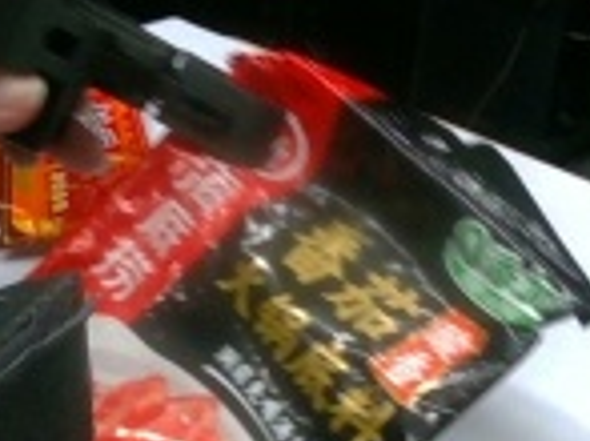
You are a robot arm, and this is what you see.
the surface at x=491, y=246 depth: 246 millimetres
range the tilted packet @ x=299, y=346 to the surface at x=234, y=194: 62 millimetres
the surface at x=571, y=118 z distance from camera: 1881 millimetres
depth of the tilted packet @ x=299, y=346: 253 millimetres
